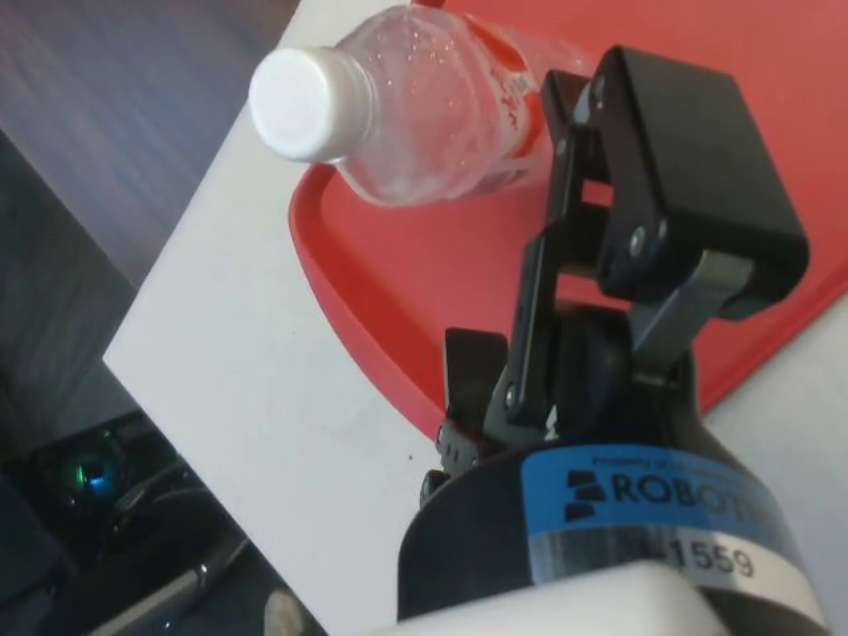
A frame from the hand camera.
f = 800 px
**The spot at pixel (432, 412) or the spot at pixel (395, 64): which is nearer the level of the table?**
The spot at pixel (432, 412).

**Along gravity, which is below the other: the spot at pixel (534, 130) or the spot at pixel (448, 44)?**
The spot at pixel (534, 130).

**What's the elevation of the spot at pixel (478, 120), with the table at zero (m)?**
0.179 meters.

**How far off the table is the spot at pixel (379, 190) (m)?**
0.195 meters.

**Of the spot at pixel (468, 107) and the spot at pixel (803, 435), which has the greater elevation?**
The spot at pixel (468, 107).

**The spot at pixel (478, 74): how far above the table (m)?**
0.175 meters.

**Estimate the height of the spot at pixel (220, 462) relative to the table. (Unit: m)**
0.000 meters.

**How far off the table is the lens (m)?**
0.428 meters.

